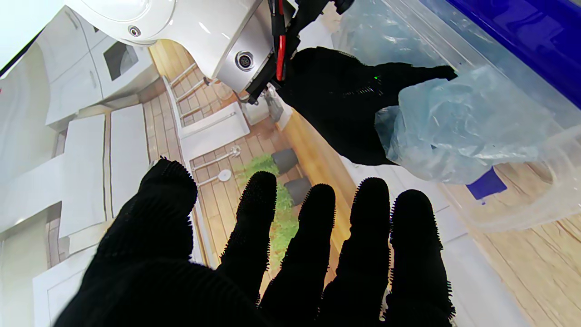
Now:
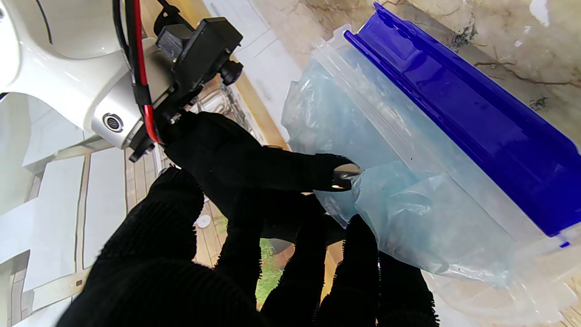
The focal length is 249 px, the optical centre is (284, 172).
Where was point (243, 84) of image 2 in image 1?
hidden
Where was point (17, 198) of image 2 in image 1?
[44, 154]
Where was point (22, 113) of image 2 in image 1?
[39, 73]
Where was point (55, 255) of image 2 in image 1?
[86, 205]
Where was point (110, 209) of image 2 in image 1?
[134, 164]
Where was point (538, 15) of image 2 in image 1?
out of view
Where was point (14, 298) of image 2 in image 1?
[51, 243]
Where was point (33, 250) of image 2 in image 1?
[64, 201]
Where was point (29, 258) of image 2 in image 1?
[61, 208]
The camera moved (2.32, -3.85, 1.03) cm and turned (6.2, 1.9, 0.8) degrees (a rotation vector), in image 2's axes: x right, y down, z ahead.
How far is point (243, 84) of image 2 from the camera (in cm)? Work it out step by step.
In image 1: hidden, so can't triangulate
Estimated depth ~ 69.1 cm
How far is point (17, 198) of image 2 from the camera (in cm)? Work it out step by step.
In image 1: (44, 154)
Lens distortion: small
Without the rotation = (44, 154) rotated by (-6.2, -1.9, -0.8) degrees = (28, 184)
Parallax in y = 184 - 198 = -14 px
Pixels from centre = 184 - 172 = 12 px
Depth = (focal length * move down - pixels from centre * move ahead) / parallax = (249 * (-3.85) - 12 * 1.03) / (-14) = (-958.65 - 12.36) / (-14) = -971.01 / (-14) = 69.4 cm
